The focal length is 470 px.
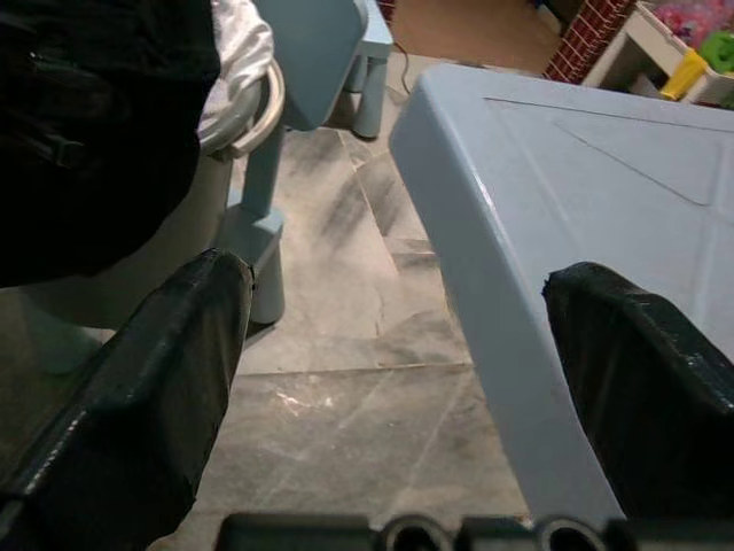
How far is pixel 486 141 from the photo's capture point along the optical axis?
204 millimetres

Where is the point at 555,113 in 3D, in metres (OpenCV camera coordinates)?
(0.096, -0.081, 0.238)

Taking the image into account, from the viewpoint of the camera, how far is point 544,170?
0.674ft

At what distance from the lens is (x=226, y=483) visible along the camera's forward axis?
0.758 meters

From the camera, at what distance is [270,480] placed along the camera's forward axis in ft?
2.554

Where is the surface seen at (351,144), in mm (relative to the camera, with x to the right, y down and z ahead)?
(-43, -368, 1354)

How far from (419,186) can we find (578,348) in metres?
0.146

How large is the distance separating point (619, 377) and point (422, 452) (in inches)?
33.95

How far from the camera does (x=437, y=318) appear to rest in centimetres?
106.1

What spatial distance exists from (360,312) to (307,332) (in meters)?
0.128

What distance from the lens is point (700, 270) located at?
0.193m

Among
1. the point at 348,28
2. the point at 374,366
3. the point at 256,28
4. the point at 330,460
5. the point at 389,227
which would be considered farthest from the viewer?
the point at 389,227

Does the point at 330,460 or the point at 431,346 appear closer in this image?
the point at 330,460

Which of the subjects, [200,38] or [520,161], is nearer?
[520,161]

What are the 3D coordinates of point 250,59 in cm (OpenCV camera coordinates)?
(-11.0, -20.2, 44.5)

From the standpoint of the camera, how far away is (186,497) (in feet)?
0.231

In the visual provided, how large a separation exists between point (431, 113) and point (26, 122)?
0.791 ft

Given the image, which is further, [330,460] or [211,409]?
[330,460]

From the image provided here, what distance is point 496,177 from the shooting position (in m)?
0.192

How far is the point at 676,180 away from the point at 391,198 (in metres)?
1.036

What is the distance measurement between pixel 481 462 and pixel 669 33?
150.6cm

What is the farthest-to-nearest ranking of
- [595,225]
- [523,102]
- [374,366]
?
[374,366]
[523,102]
[595,225]

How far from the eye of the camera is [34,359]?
0.826m
